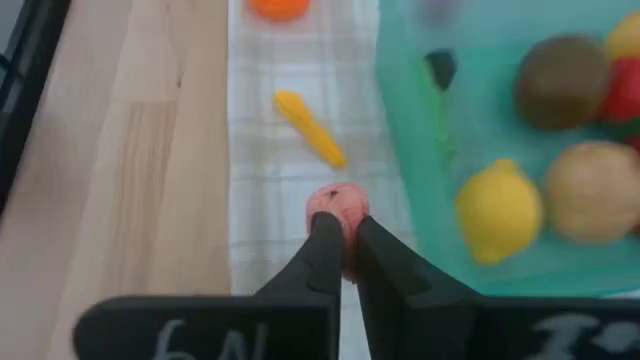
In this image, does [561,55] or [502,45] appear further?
[502,45]

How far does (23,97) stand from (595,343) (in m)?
0.301

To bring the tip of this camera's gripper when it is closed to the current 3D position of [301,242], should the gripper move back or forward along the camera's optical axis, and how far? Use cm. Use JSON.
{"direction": "forward", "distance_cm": 8.4}

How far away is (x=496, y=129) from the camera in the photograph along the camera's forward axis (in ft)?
0.740

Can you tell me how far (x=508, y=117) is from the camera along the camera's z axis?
229mm

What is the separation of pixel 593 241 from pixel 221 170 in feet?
0.731

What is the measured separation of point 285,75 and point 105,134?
0.420 feet

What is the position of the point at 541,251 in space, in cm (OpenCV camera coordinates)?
(13.6, 4.5, 19.6)

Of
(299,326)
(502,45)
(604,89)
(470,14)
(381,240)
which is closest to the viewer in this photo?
(299,326)

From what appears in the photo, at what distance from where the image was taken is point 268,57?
0.233 m

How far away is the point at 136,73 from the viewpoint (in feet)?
0.758

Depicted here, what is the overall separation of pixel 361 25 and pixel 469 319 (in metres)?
0.252

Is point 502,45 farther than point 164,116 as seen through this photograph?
Yes

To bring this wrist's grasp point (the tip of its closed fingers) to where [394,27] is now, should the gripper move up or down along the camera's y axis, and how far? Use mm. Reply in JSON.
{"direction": "up", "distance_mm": 103}

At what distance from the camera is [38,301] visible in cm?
18.0

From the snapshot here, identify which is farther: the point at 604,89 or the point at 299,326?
the point at 604,89

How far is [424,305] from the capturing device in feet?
0.175

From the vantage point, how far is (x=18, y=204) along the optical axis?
0.649 feet

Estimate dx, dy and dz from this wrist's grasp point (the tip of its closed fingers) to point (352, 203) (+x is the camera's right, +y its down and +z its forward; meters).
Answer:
(0.000, -0.010, -0.005)

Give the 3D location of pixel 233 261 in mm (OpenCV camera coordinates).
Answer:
(-47, 47, 180)

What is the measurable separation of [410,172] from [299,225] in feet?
0.246

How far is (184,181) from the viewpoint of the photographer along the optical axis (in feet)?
0.678

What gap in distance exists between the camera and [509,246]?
165mm

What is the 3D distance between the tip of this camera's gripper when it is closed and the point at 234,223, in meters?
0.099

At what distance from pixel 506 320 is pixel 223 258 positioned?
0.584 feet

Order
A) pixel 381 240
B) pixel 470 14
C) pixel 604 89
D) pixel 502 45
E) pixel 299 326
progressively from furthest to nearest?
pixel 502 45, pixel 470 14, pixel 604 89, pixel 381 240, pixel 299 326

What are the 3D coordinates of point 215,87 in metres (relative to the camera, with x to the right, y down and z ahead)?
(-0.073, -0.064, 0.230)
